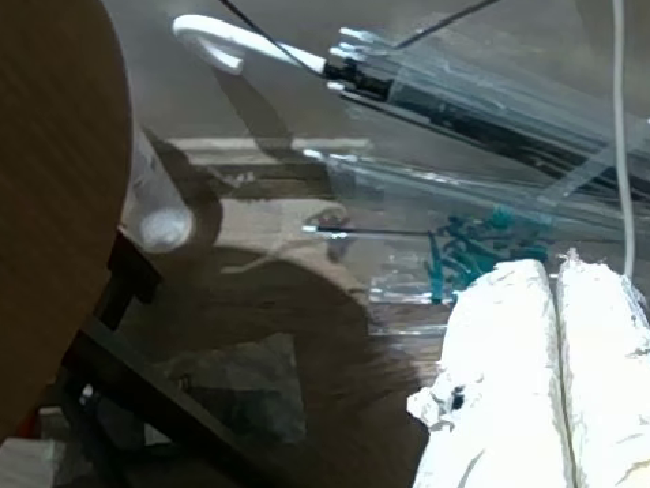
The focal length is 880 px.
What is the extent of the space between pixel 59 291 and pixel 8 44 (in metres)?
0.084

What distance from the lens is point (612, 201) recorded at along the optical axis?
0.684 metres

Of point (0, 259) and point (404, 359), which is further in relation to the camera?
point (404, 359)

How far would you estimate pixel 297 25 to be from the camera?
2.303 ft

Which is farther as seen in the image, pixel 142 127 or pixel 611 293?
pixel 142 127

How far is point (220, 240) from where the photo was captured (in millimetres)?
869

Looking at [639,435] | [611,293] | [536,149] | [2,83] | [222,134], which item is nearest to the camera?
[639,435]

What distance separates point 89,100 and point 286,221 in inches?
20.28

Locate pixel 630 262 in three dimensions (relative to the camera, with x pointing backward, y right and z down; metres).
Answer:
(-0.699, 0.251, 0.015)

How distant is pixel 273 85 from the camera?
751 millimetres

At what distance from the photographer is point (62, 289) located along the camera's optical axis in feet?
1.086

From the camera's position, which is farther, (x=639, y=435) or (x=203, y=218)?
(x=203, y=218)

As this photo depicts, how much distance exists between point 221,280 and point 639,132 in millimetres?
404

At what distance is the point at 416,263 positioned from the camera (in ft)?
2.588

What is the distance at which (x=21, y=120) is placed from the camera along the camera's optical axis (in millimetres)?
305

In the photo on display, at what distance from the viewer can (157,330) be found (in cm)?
84.1

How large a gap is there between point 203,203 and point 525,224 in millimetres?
331

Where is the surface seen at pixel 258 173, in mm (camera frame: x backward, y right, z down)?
(-867, -61, -64)

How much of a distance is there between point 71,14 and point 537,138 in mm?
422

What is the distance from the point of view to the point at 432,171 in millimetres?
727

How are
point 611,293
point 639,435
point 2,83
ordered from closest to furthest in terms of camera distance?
point 639,435 < point 611,293 < point 2,83

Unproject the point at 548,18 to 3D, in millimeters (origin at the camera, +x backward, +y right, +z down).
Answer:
(-647, 164, -165)

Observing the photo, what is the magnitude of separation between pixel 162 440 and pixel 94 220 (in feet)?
1.501
